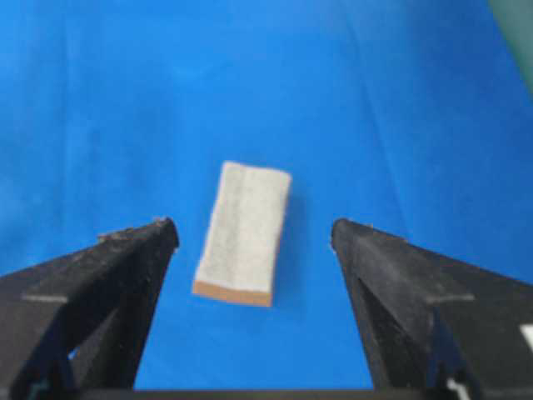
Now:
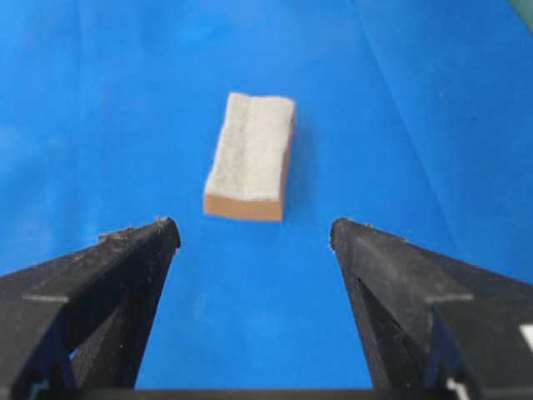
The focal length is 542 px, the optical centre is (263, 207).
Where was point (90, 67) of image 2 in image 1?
[78, 107]
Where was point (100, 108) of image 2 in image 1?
[88, 159]
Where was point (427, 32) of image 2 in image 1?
[427, 92]
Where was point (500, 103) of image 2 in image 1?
[494, 183]
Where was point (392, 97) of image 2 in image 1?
[387, 167]
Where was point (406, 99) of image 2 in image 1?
[401, 171]
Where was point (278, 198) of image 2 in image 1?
[270, 292]
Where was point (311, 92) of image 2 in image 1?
[307, 155]
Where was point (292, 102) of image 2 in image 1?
[288, 177]
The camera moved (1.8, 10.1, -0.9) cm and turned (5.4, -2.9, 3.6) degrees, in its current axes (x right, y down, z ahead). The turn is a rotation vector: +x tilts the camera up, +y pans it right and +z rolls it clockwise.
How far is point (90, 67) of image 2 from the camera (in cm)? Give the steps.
In image 1: (78, 107)
Lens distortion: small
Without the rotation = (78, 107) rotated by (-5.4, 2.9, -3.6) degrees = (106, 171)
Parallax in y = 171 - 67 = 104 px
Pixels from centre = 171 - 207 = -36 px
Depth = (focal length · move down - pixels from centre · move ahead) / parallax = (542 · 10.1 - (-36) · (-0.9)) / 104 = (5474.2 - 32.4) / 104 = 5441.8 / 104 = 52.3 cm
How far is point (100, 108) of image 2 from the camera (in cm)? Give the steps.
In image 1: (88, 159)
Lens distortion: small
Without the rotation = (88, 159) rotated by (-5.4, 2.9, -3.6) degrees = (117, 221)
Parallax in y = 221 - 108 = 113 px
Pixels from centre = 221 - 207 = 14 px
Depth = (focal length · move down - pixels from centre · move ahead) / parallax = (542 · 10.1 - 14 · (-0.9)) / 113 = (5474.2 - (-12.6)) / 113 = 5486.8 / 113 = 48.6 cm
